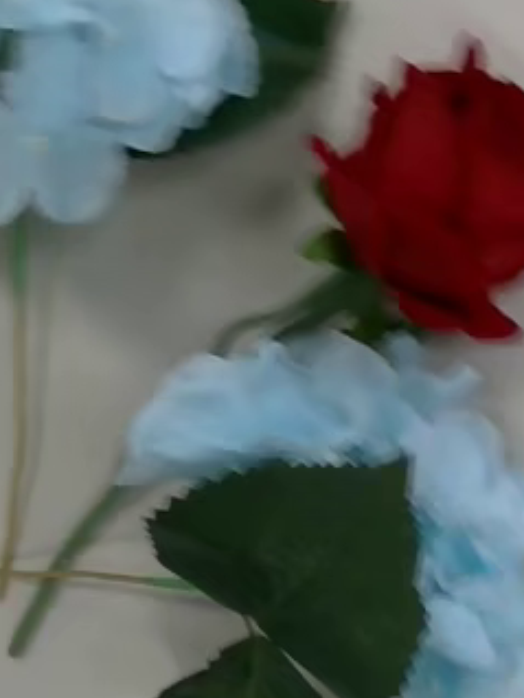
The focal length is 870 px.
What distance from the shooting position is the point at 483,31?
11.60 inches

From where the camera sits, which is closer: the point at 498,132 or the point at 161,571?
the point at 498,132

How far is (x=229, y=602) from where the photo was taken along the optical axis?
0.251 m

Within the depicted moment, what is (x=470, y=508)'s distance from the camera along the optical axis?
24.6cm

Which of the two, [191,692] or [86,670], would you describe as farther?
[86,670]

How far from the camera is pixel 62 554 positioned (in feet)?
1.219

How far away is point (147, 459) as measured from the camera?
242 millimetres

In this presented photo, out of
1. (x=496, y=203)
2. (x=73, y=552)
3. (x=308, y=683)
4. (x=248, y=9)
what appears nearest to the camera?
(x=496, y=203)

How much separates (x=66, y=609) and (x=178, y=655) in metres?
0.057

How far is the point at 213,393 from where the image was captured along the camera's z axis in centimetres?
24.3

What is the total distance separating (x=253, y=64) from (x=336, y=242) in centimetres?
7.9

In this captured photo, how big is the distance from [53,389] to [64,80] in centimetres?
13.6

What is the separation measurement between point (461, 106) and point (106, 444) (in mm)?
198

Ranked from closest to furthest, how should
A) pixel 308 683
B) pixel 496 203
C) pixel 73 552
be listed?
pixel 496 203
pixel 308 683
pixel 73 552

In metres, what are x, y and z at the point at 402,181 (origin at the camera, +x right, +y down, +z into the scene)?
(0.039, -0.046, 0.244)

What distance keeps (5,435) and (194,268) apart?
11.7 cm

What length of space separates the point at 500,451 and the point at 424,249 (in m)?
0.083

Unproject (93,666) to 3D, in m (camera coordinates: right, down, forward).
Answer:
(-0.075, 0.139, 0.369)

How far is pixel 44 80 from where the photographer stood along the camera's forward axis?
11.01 inches

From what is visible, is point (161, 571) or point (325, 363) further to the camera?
point (161, 571)

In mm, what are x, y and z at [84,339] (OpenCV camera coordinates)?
(-72, -3, 363)

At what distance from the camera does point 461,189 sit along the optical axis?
0.782 ft

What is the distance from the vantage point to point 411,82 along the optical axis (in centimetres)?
25.3
